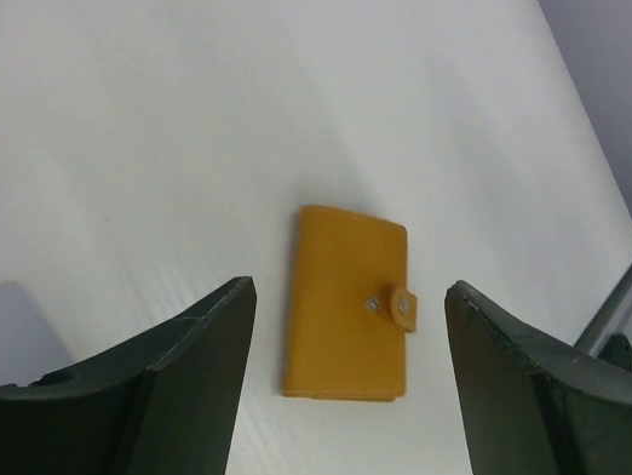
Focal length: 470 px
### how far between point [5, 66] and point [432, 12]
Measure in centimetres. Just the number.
32.8

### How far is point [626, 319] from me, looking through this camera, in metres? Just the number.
0.474

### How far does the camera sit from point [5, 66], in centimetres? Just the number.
21.1

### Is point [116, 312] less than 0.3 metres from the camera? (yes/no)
yes

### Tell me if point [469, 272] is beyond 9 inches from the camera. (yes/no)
yes

